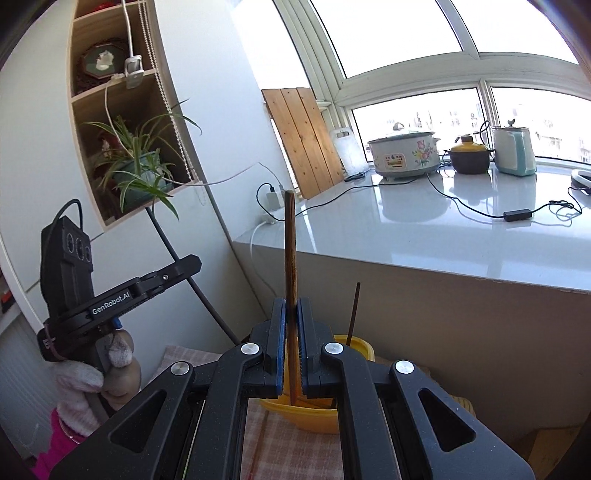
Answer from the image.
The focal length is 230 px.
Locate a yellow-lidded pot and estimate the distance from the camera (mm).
column 469, row 157, 513 mm
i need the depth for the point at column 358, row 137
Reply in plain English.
Seen from the camera, the point at column 358, row 137 lies at a depth of 977 mm.
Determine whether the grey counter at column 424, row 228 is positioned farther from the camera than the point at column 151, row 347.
No
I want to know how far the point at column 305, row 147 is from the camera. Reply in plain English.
The depth of the point at column 305, row 147 is 790 mm.
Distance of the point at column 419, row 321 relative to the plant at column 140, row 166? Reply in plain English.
In the real scene, the plant at column 140, row 166 and the point at column 419, row 321 are separated by 577 mm, point to point.
